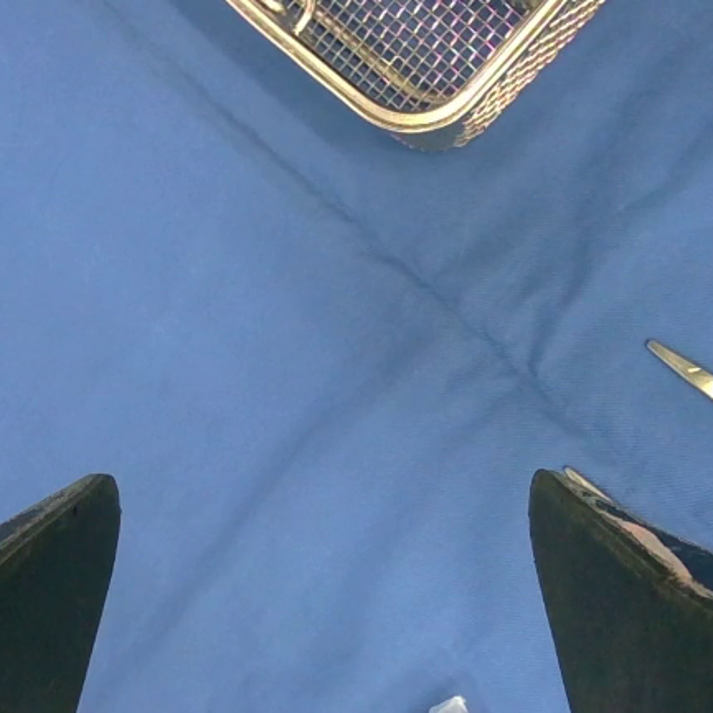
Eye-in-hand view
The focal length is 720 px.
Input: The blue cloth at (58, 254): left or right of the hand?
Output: Left, as far as I can tell.
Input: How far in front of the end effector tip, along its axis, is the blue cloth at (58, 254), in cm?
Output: 20 cm more.
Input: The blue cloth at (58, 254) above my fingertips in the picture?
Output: Yes.
